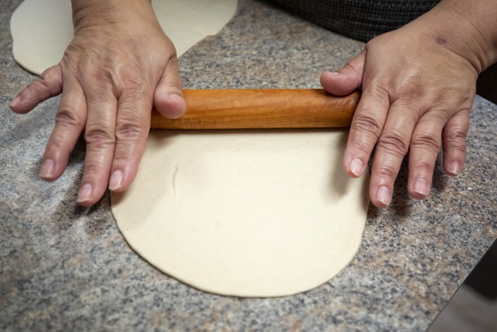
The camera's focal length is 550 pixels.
- Can you estimate how wide the wooden rolling pin @ (261, 109) actually is? Report lengths in millimeters. No need to be exact.
= 34
- How far back from the lens is the dough @ (244, 208)? Report lengths in millimeters. No need to be exact.
= 463
